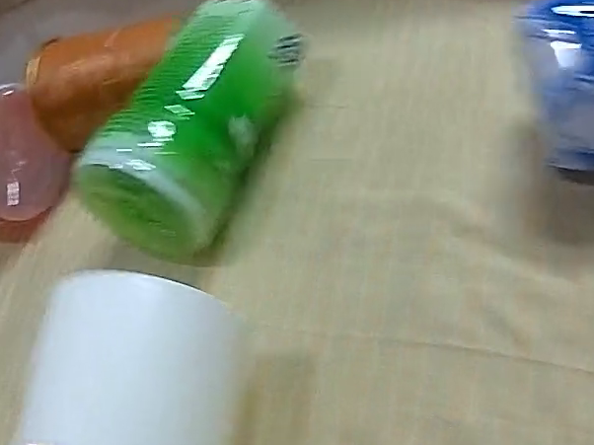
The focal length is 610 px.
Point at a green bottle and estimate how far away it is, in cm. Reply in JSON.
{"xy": [162, 172], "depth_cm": 23.1}
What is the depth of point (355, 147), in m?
0.266
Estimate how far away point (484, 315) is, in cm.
19.9
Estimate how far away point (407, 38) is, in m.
0.291
